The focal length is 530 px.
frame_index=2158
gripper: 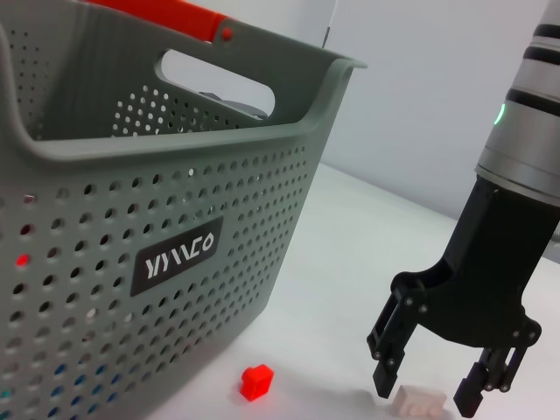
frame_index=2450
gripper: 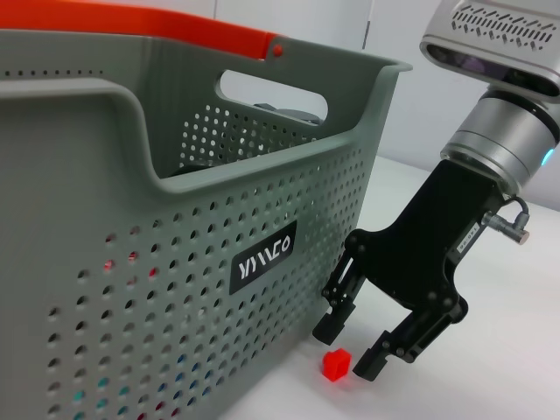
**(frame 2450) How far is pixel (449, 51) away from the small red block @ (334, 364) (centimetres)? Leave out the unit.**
20.2

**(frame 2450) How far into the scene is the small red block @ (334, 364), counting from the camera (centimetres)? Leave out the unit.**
34.7

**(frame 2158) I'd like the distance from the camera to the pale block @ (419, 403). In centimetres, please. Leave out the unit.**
34.2

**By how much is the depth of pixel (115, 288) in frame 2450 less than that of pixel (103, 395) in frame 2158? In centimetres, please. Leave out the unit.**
3.8

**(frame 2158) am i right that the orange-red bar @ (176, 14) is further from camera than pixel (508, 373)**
yes

